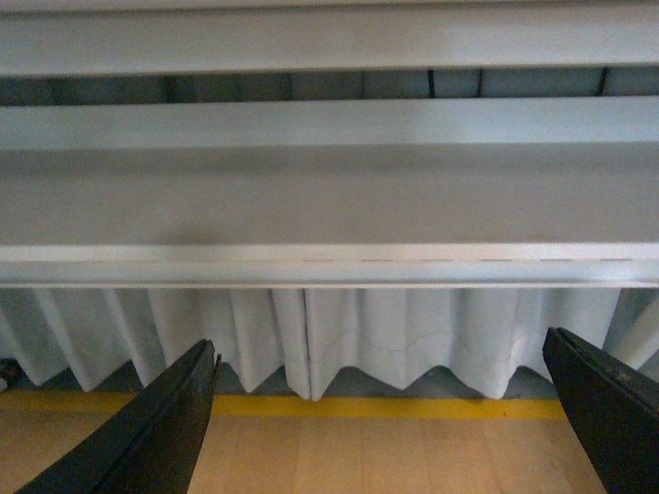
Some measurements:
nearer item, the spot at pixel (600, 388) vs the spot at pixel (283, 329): The spot at pixel (600, 388)
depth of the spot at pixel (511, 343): 0.787 m
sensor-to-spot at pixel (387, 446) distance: 0.758 m
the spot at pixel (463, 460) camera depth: 0.740 m
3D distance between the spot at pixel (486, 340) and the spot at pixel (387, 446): 0.277 m
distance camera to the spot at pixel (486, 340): 0.797 m
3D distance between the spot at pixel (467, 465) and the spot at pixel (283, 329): 0.416 m
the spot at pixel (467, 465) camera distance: 0.735 m
